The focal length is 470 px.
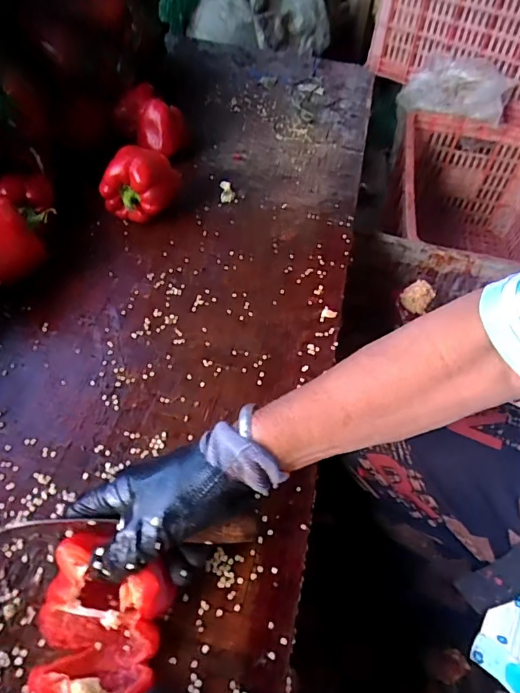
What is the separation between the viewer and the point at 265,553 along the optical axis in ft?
1.230

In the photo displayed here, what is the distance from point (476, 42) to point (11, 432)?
1.126 m

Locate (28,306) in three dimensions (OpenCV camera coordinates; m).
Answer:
(-0.261, -0.045, 0.533)

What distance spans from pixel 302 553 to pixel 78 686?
0.178 m

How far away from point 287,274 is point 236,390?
188mm

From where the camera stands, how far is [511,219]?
3.911 feet

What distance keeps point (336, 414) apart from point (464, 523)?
0.659 feet

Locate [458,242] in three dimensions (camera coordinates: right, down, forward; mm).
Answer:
(547, -286, 1303)

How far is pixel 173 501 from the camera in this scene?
0.974ft

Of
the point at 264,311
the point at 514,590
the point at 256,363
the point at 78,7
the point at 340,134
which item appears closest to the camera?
the point at 514,590

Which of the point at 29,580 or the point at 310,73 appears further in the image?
the point at 310,73

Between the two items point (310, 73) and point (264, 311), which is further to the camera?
point (310, 73)

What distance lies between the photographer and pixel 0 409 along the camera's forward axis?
44.3 cm

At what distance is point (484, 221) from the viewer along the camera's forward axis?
48.62 inches

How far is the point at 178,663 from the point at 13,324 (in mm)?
373

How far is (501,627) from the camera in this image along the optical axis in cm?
42.2

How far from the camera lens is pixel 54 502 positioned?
1.282ft

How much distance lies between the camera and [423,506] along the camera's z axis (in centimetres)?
42.7

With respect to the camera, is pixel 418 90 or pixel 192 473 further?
pixel 418 90

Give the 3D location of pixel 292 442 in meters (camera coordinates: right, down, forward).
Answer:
(0.021, 0.063, 0.311)

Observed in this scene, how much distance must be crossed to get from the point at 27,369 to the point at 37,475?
0.121 meters

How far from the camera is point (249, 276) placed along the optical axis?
0.579m

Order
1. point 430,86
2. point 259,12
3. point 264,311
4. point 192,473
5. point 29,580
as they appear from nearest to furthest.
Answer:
1. point 192,473
2. point 29,580
3. point 264,311
4. point 430,86
5. point 259,12
